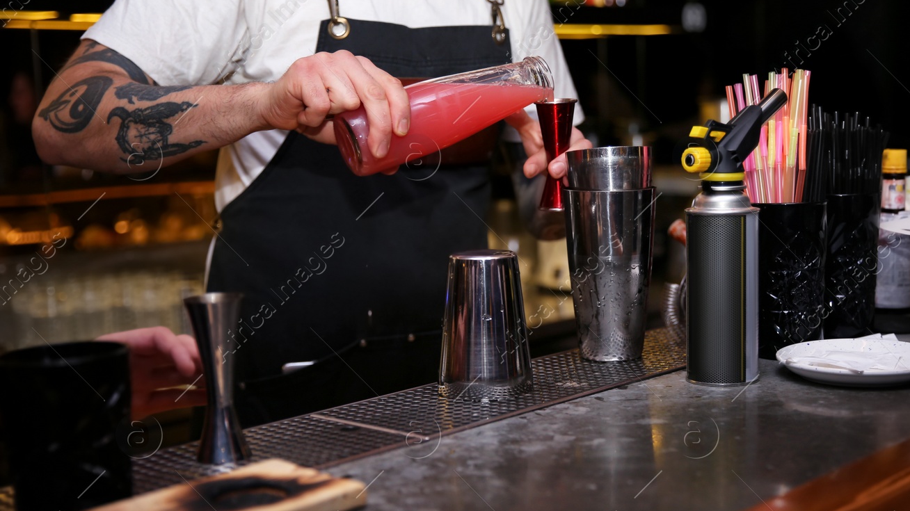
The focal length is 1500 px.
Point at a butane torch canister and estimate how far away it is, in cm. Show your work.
Location: (723, 250)
Edges: (717, 384), (744, 108)
Size in the image = √((744 - 717)² + (384 - 108)²) = 277 px
True size ≈ 24.5 cm
Depth = focal length × true size / size in the image = 1500 × 24.5 / 277 = 132.7 cm
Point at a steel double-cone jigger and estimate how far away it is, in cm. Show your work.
Location: (218, 376)
Edges: (211, 292), (225, 463)
Size in the image = √((225 - 211)² + (463 - 292)²) = 172 px
True size ≈ 13.0 cm
Depth = focal length × true size / size in the image = 1500 × 13.0 / 172 = 113.4 cm
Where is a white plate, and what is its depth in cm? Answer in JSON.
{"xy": [860, 361], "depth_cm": 136.8}
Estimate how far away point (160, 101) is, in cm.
157.3
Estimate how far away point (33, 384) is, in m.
1.015
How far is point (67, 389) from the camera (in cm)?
102.0
